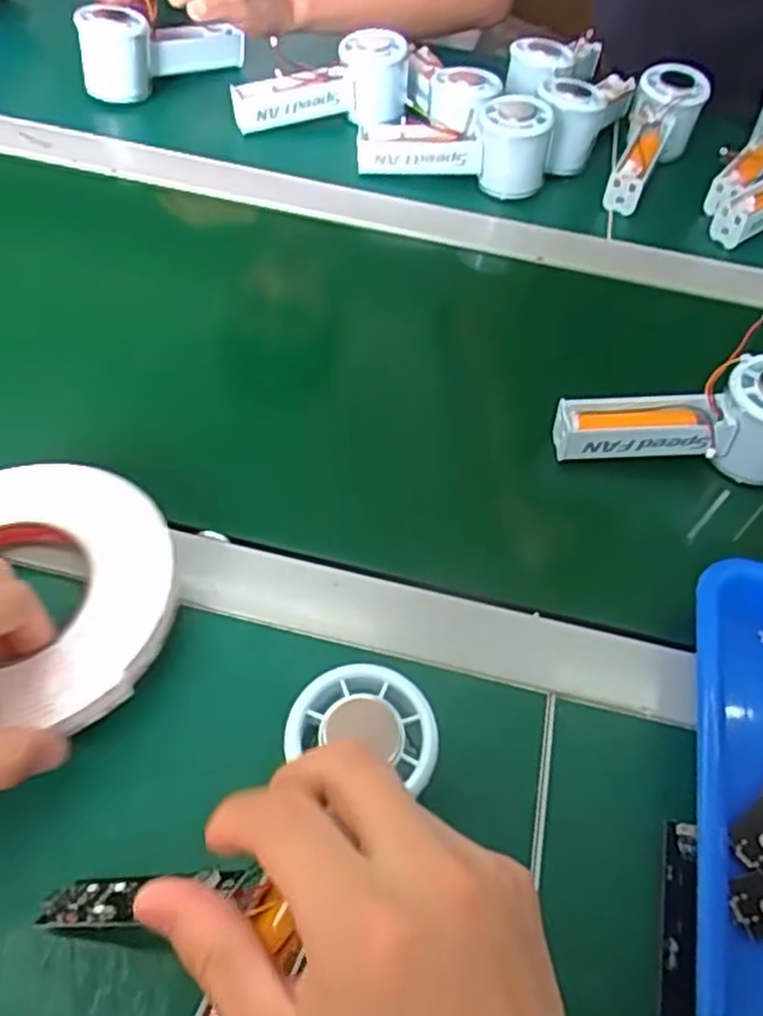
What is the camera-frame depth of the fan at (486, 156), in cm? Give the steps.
Edges: (356, 147), (550, 147)
Actual size across the view ≈ 15.6 cm
Size in pixels = 550 - 356 = 194 px
Focal length ≈ 780 px
Depth = focal length × actual size / size in pixels = 780 × 15.6 / 194 = 62.7 cm
